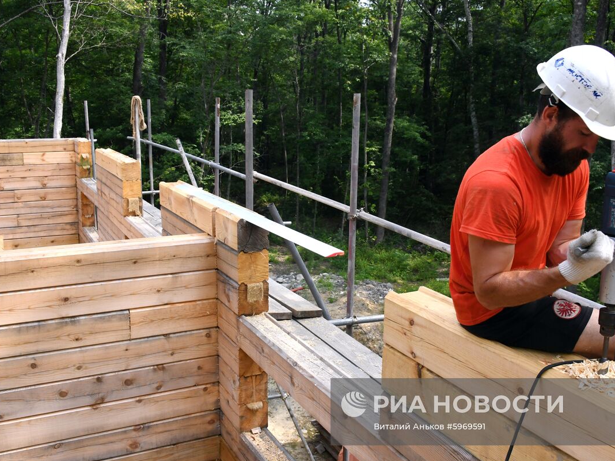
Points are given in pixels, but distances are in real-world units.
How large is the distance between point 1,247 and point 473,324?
18.6 feet

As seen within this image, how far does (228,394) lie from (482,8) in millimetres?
24463

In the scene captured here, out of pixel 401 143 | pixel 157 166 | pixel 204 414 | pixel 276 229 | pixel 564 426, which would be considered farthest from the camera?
pixel 401 143

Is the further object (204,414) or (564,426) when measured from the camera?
(204,414)

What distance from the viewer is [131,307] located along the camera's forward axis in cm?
338

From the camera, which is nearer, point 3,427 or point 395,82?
point 3,427

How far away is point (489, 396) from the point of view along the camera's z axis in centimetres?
172

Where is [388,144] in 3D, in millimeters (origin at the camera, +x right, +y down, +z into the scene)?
(3151, -3357, 23640)

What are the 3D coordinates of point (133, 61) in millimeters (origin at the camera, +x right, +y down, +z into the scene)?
(-6992, -6805, 24879)

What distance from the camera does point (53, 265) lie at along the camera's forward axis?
3.16 metres

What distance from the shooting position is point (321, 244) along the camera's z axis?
2454 mm

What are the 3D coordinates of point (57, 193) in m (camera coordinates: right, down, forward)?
(-3.02, -0.45, 7.52)

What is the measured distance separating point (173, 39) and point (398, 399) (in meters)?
21.8

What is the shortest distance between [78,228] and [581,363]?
7.01 metres

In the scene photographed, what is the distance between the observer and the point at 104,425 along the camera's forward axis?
11.2 ft

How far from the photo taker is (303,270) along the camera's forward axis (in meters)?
5.32

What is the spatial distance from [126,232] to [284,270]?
1216 centimetres

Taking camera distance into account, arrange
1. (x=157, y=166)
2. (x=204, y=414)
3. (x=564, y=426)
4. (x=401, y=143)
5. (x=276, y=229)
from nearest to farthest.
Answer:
(x=564, y=426)
(x=276, y=229)
(x=204, y=414)
(x=157, y=166)
(x=401, y=143)

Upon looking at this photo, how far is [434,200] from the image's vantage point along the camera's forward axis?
992 inches

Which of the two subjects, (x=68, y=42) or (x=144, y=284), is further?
(x=68, y=42)

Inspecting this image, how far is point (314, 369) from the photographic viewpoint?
2722 mm

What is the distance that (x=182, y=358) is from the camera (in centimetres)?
355

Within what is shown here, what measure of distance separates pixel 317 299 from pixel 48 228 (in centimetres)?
398
